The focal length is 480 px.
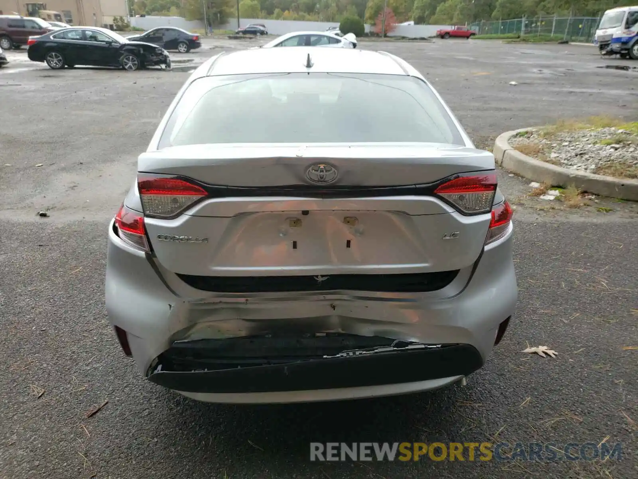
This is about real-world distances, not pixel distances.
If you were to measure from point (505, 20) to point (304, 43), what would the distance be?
61.8m

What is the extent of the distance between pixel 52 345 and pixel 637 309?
4.00m

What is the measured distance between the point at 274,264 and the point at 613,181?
512cm

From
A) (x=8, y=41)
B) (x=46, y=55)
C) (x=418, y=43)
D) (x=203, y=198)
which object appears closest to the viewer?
(x=203, y=198)

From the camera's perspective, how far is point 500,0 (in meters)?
71.7

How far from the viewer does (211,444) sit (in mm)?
2303

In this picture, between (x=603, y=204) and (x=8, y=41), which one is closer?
(x=603, y=204)

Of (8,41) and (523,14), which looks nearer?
(8,41)

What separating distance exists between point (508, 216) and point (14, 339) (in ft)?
10.0

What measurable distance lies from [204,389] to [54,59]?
20719mm

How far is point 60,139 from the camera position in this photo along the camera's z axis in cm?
821

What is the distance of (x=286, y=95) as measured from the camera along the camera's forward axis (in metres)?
2.83

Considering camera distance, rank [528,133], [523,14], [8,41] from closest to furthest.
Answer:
[528,133] < [8,41] < [523,14]

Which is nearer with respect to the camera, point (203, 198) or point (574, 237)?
point (203, 198)

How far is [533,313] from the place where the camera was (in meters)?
3.40

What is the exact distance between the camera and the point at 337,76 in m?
2.97

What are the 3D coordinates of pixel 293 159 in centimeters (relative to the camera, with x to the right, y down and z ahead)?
(-10, -32, 192)

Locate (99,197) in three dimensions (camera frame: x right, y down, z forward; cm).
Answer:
(-258, -49, 560)

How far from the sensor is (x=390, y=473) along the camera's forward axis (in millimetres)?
2166

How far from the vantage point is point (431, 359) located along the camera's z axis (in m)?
2.04

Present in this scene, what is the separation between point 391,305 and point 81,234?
3.68 m

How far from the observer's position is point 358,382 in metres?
2.03

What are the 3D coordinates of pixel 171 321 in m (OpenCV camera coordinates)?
(-0.63, 0.35, 2.04)
